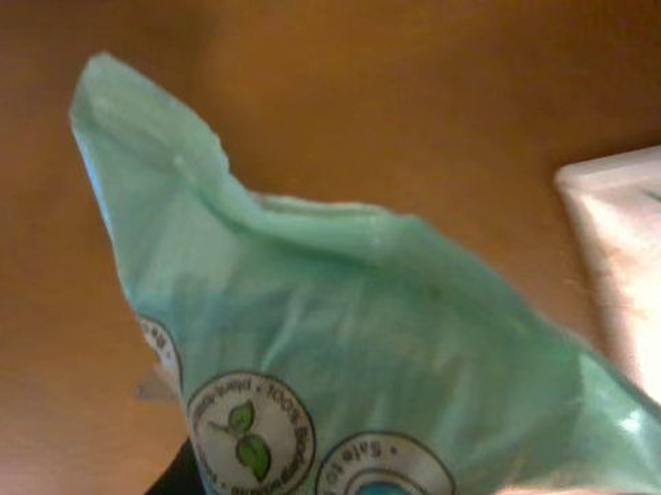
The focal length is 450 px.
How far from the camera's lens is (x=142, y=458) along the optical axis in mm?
241

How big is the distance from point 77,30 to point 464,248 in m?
0.233

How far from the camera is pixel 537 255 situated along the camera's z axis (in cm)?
22.5

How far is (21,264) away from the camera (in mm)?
236

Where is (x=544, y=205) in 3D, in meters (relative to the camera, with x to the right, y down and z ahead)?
(0.102, -0.020, 0.224)

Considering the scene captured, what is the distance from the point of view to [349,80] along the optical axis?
22.3cm

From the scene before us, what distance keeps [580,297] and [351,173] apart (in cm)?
12.6

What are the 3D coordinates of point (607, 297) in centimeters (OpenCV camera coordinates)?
(13.3, 2.4, 22.6)

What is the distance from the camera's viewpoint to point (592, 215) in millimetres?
223

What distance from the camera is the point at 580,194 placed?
0.223 meters

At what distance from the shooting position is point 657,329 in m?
0.226

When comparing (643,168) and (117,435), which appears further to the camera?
(117,435)

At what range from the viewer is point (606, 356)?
22.8 cm

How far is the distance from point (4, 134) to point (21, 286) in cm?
8.6

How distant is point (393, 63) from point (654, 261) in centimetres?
15.6
